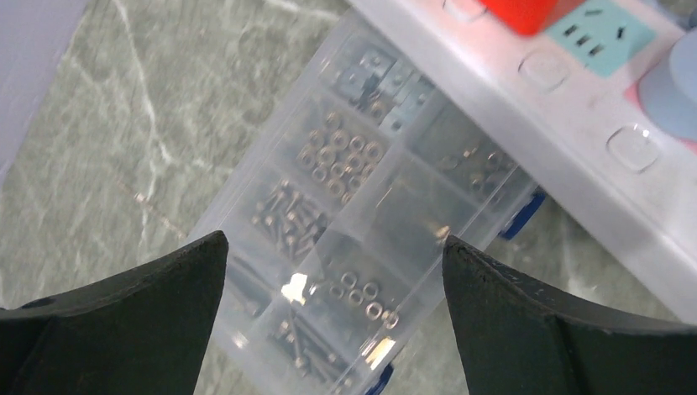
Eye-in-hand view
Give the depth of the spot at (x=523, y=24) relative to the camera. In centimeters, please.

13.6

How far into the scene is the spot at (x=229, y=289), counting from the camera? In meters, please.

0.258

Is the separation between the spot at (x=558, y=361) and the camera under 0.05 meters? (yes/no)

No

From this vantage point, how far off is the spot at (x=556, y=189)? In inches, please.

5.6

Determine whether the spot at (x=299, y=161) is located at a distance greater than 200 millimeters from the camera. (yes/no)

Yes

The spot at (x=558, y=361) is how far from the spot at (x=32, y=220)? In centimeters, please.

41.2

